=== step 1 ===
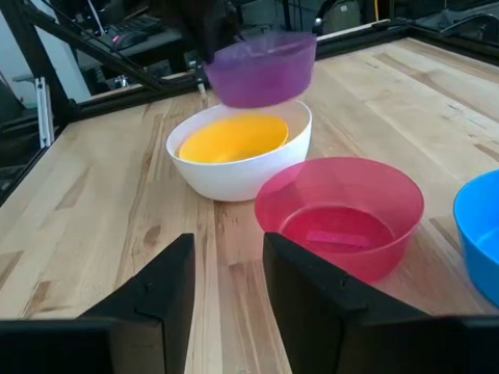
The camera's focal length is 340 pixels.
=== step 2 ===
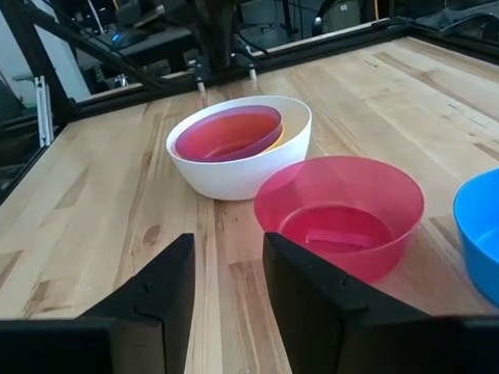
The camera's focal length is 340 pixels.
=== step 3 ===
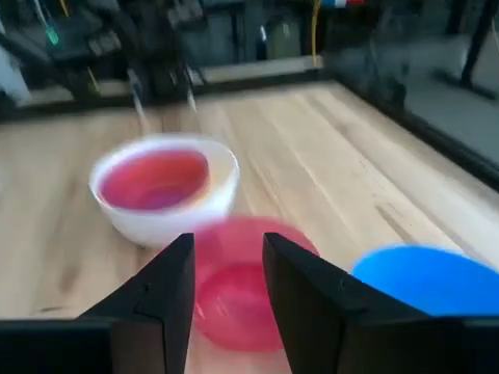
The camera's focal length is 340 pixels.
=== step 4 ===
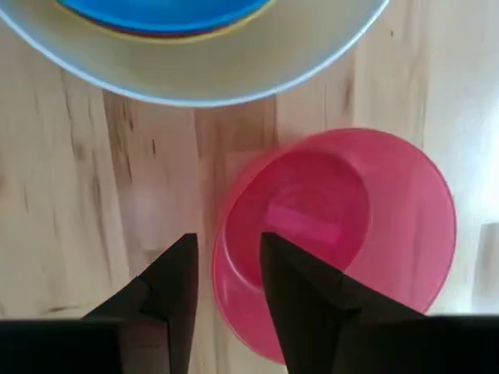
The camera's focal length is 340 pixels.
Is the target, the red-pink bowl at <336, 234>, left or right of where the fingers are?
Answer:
right
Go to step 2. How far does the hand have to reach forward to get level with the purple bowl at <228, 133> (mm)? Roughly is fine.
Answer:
319 millimeters
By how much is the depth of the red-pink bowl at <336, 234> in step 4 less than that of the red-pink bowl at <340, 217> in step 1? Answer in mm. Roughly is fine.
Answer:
110 millimeters
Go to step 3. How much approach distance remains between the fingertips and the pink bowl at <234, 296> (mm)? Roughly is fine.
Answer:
144 millimeters
